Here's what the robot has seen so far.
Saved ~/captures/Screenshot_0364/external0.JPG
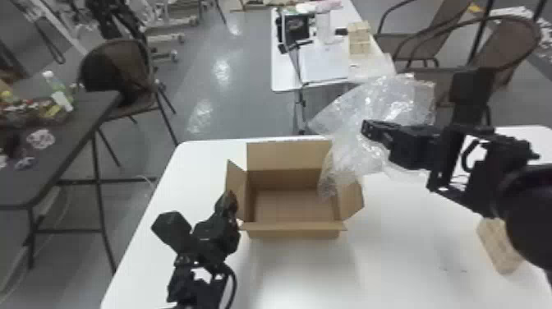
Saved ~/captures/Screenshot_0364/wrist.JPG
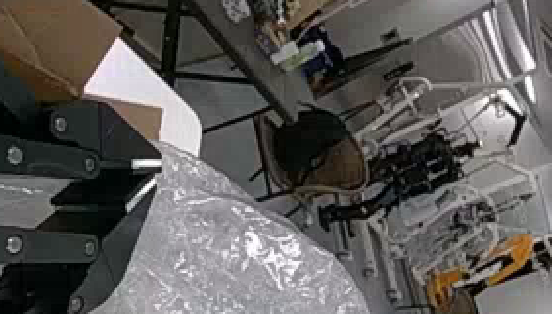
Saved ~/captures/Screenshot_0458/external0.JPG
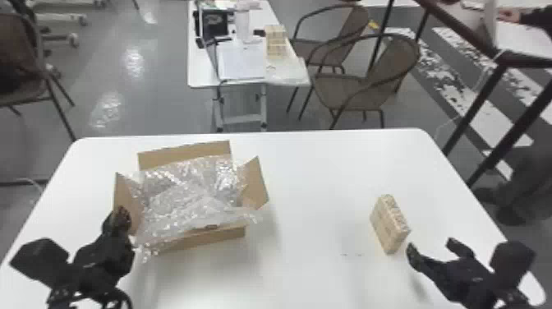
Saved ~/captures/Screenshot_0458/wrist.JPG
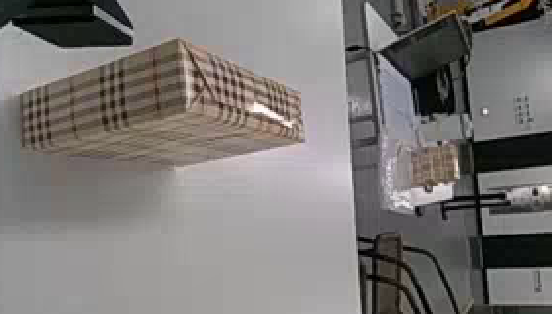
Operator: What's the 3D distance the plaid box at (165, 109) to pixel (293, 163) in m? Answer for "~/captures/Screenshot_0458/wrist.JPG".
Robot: They're about 0.30m apart.
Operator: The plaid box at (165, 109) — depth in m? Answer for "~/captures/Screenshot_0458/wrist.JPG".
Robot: Depth: 0.19m.
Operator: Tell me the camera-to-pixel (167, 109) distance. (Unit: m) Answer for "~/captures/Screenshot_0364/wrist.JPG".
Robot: About 0.81m from the camera.
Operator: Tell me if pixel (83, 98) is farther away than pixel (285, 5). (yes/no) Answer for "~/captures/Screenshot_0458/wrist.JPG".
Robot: no
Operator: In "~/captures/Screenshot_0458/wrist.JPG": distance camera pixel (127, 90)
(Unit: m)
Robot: Somewhere near 0.20m.
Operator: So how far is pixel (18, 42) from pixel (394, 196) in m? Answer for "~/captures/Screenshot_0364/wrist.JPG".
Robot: approx 3.12m
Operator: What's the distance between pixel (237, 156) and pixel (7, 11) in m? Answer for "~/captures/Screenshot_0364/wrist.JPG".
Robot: My estimate is 2.39m.
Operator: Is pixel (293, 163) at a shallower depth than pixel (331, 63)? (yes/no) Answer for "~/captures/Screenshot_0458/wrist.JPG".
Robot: yes
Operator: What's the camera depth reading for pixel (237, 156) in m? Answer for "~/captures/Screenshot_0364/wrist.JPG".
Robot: About 2.79m from the camera.
